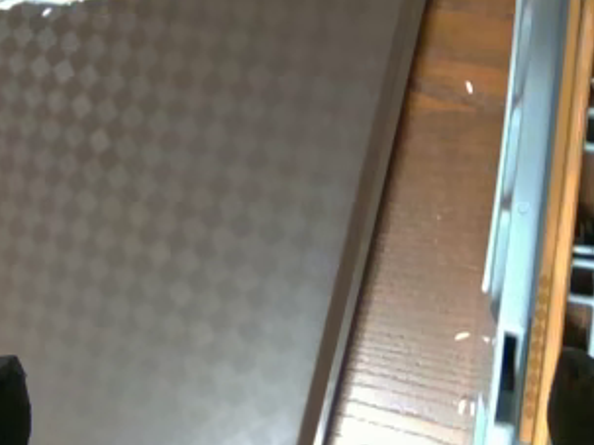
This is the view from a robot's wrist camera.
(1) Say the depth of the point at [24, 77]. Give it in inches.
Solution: Approx. 15.0 inches.
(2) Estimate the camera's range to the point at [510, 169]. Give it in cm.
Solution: Approx. 24.5 centimeters.
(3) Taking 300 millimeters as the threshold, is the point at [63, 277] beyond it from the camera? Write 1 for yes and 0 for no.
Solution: 1
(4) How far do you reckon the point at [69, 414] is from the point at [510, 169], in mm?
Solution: Approx. 283 millimeters.
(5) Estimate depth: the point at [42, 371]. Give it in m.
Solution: Approx. 0.380 meters.
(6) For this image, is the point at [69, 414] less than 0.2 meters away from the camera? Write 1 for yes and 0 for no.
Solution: 0
